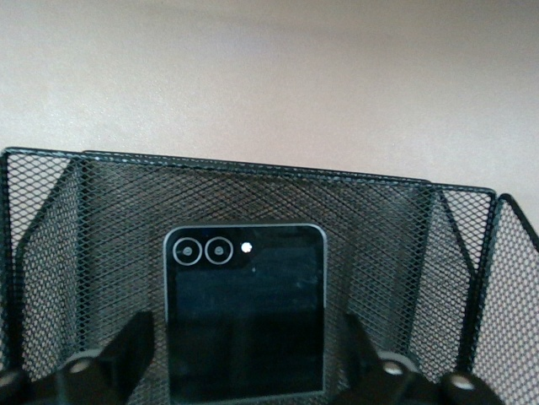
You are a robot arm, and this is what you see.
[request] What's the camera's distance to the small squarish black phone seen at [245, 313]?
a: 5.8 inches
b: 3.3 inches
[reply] a
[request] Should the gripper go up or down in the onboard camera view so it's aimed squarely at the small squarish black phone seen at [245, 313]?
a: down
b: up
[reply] b
